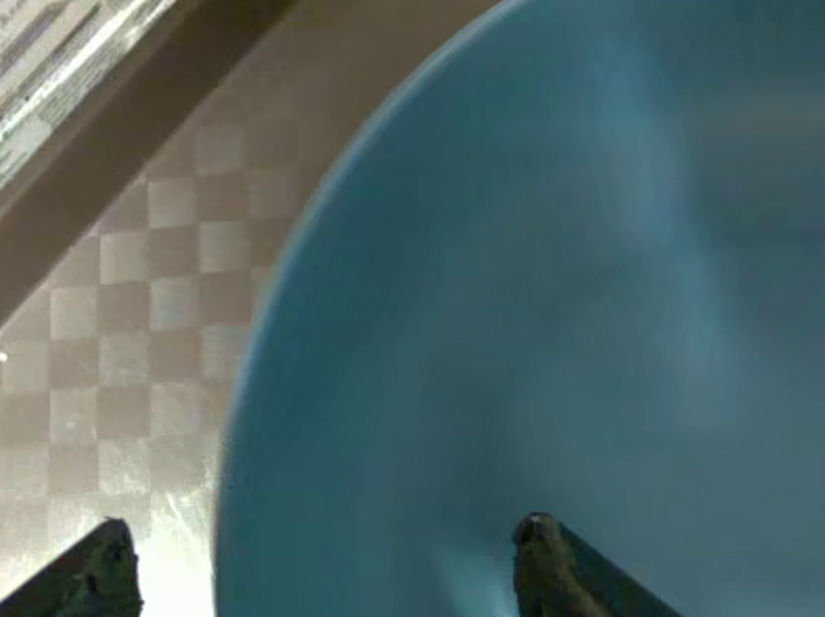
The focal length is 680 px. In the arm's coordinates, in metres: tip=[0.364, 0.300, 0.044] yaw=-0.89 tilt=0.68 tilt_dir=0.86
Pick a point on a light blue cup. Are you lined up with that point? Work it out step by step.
Light blue cup: at (627, 321)
Spot straight below the gripper: (331, 560)
Offset right in the picture ≈ 0.059 m
Offset up in the picture ≈ 0.046 m
Picture right, in the arm's axes = (cos(yaw), sin(yaw)) = (cos(-0.89), sin(-0.89)) = (0.629, -0.777)
Picture up, in the arm's axes = (-sin(yaw), cos(yaw)) = (0.777, 0.629)
Move = offset right × picture right + offset up × picture up = 0.059 × (0.629, -0.777) + 0.046 × (0.777, 0.629) = (0.073, -0.017) m
Goal = tip + move = (0.364, 0.300) + (0.073, -0.017) = (0.437, 0.283) m
Distance to move = √(0.073² + (-0.017)²) = 0.075 m
Lined up (within 0.02 m)? 0.075 ≥ 0.02, so no
